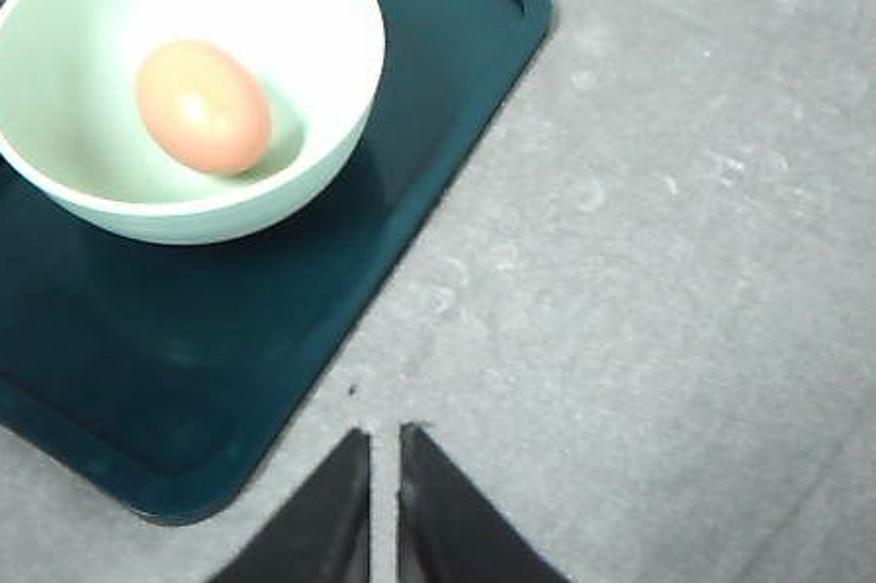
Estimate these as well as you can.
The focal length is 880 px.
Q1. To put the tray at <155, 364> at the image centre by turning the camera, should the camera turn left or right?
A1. left

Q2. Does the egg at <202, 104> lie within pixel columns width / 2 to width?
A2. no

